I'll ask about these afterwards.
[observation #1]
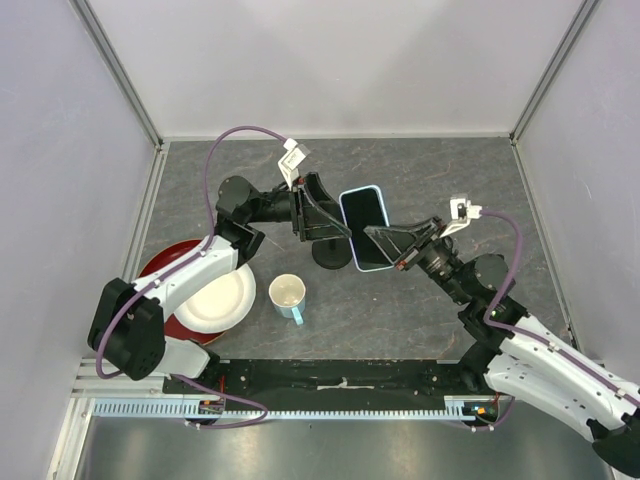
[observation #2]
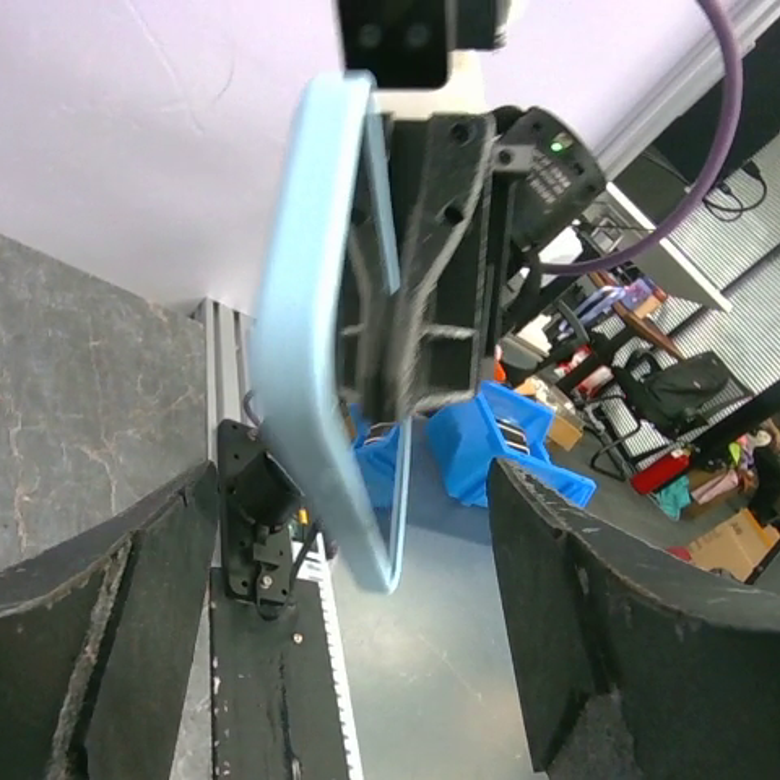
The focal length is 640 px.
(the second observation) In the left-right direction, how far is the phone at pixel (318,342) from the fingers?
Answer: left 0.4 cm
